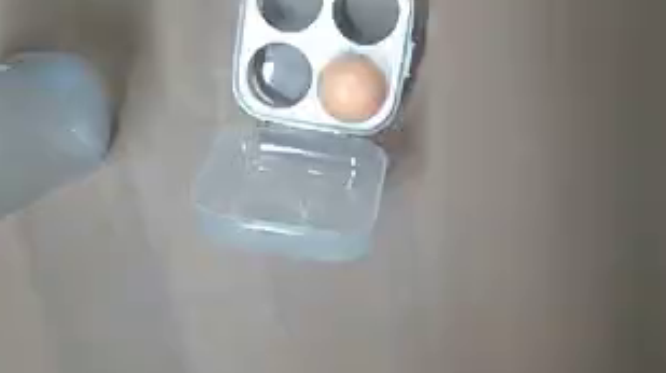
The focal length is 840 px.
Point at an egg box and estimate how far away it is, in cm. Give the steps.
Location: (289, 186)
Edges: (230, 87), (388, 122)
Apparent size = sqrt((388 - 230)^2 + (122 - 87)^2) = 162 px
Real size ≈ 9.9 cm
Distance from the camera = focal length * real size / apparent size = 840 * 9.9 / 162 = 51.3 cm
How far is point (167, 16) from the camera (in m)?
0.540
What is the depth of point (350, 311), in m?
0.589
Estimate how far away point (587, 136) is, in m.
0.547
